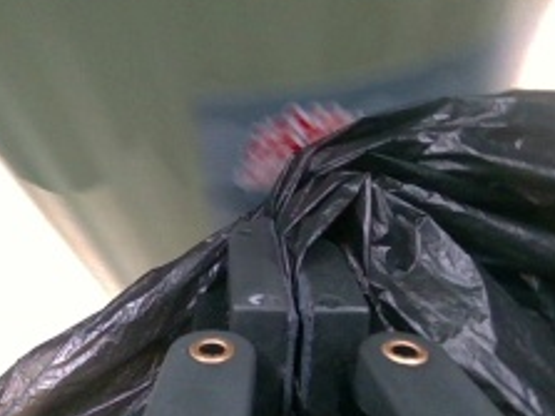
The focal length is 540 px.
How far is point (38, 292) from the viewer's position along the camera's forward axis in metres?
0.23

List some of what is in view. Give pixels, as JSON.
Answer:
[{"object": "black bag", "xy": [491, 247]}]

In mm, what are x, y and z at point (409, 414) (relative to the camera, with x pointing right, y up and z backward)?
(14, -22, -60)

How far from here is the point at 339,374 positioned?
7.9cm

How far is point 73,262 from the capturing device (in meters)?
0.24

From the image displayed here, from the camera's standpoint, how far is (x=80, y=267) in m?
0.24

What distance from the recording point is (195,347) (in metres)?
0.07

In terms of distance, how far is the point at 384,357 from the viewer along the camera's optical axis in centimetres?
7.0

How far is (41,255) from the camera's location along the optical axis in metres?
0.24

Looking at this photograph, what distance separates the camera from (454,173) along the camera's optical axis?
0.11 m
